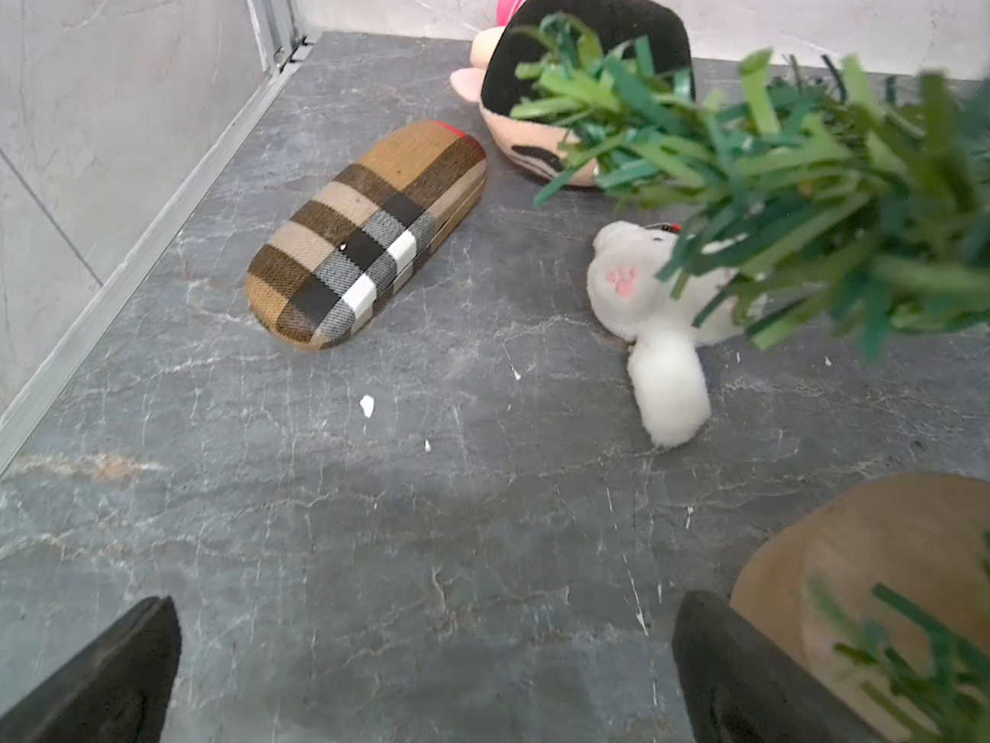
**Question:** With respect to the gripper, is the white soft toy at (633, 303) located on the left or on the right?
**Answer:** Right

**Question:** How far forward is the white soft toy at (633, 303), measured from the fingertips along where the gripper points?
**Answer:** 5.6 inches

